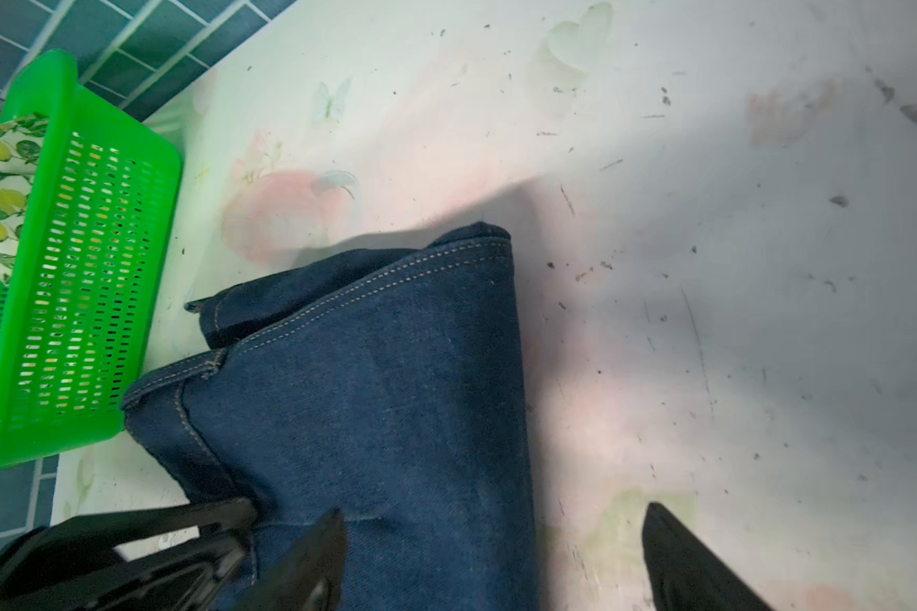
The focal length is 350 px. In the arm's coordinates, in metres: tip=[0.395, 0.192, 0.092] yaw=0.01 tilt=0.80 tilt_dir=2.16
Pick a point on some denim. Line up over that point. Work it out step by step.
Denim: pixel (353, 400)
Where the gripper would land: (568, 467)
Error right in the image ~ -0.082 m
Error up in the image ~ 0.028 m
Image right, in the arm's axes = (cos(yaw), sin(yaw)) = (cos(0.01), sin(0.01)) = (1.000, 0.010)
Image up, in the arm's axes = (-sin(yaw), cos(yaw)) = (-0.010, 1.000)
Move = error right * image right + error up * image up = -0.082 * (1.000, 0.010) + 0.028 * (-0.010, 1.000) = (-0.082, 0.027) m
Target = tip + move = (0.395, 0.192) + (-0.082, 0.027) = (0.313, 0.219) m
Distance to move = sqrt((-0.082)**2 + 0.027**2) = 0.086 m
Lined up already (within 0.02 m)? 0.086 >= 0.02, so no
